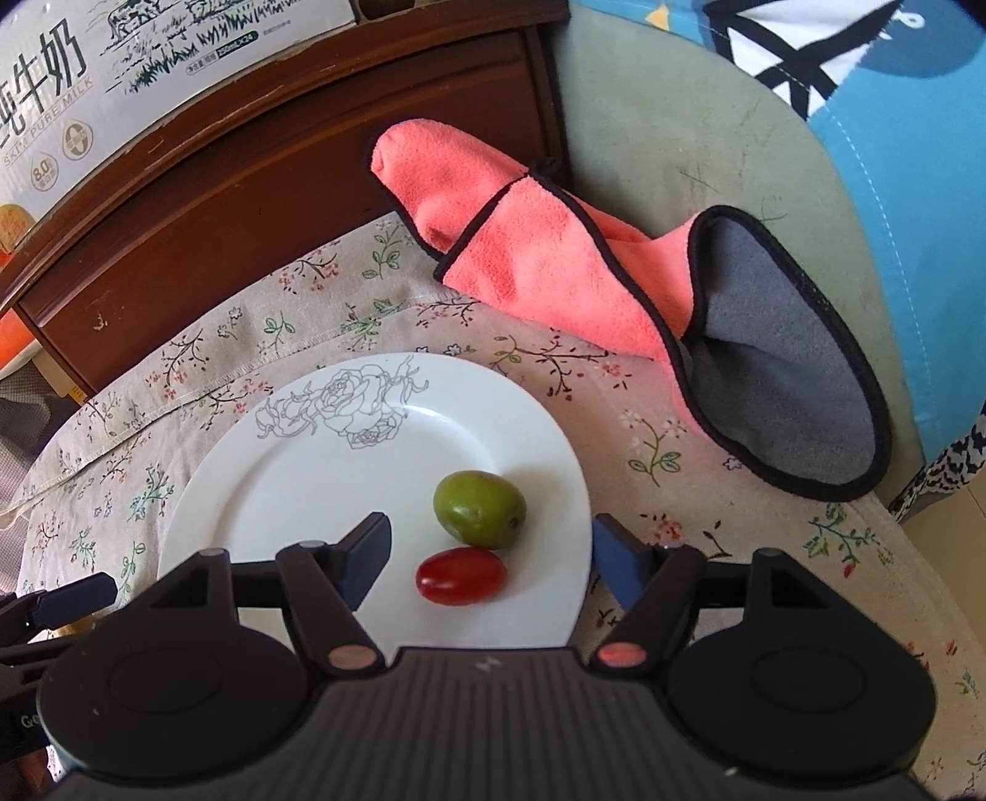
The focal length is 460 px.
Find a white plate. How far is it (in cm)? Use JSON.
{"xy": [361, 437], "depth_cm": 22.1}
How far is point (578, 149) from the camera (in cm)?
29.8
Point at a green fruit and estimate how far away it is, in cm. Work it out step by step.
Location: (477, 507)
Edge pixels: (434, 497), (524, 521)
Size in pixels = √((524 − 434)² + (521 − 497)²) = 93 px
Physical size ≈ 3.4 cm
Distance from the camera = focal length × physical size / size in pixels = 460 × 3.4 / 93 = 16.8 cm
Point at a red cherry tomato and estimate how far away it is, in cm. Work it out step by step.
Location: (460, 577)
Edge pixels: (417, 587), (504, 566)
Size in pixels = √((504 − 417)² + (587 − 566)²) = 89 px
Physical size ≈ 3.1 cm
Distance from the camera = focal length × physical size / size in pixels = 460 × 3.1 / 89 = 16.0 cm
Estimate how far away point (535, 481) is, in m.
0.181
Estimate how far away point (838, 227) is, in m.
0.124
